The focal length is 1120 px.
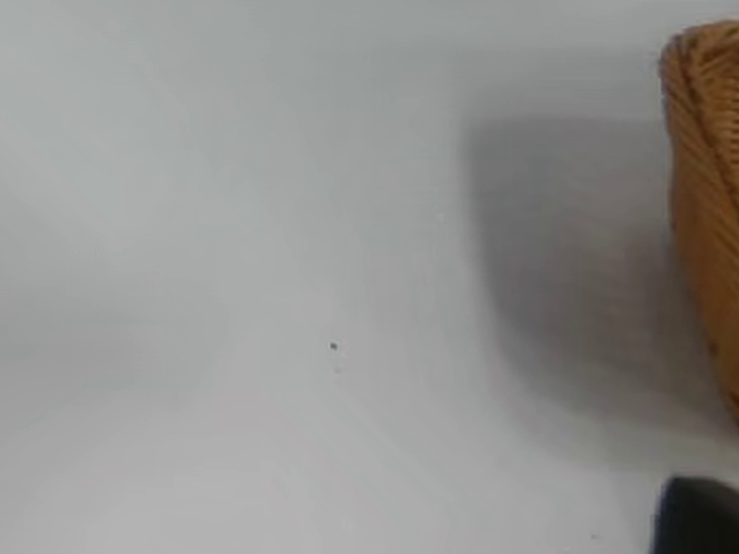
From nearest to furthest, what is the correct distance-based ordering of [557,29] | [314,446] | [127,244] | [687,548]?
1. [687,548]
2. [314,446]
3. [127,244]
4. [557,29]

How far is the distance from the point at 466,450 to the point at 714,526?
1.083 feet

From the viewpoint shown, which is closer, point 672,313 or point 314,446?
point 314,446

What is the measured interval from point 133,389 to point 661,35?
14.87 inches

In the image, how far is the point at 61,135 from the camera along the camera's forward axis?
0.53 meters

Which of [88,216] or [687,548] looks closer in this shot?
[687,548]

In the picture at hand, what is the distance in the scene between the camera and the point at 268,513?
406mm

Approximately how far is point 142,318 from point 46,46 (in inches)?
7.39

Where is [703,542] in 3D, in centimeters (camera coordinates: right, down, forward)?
(3.3, 2.6, 11.4)

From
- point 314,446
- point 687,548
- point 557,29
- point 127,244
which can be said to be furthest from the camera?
point 557,29

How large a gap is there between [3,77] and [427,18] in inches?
9.12

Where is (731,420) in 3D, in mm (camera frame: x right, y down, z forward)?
(145, 58, 465)

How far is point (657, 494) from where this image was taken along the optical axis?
437 mm

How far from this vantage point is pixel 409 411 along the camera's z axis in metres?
0.45

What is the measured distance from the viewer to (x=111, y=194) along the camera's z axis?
50.8 centimetres

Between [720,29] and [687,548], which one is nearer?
[687,548]

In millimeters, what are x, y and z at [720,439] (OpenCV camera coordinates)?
(139, 65, 459)

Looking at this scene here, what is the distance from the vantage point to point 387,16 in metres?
0.63

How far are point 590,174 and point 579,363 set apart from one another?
12.2 centimetres

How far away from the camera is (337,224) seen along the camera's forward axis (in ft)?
1.69

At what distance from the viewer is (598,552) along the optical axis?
41.6 cm

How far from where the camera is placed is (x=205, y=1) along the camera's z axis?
615mm

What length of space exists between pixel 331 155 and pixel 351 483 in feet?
0.61
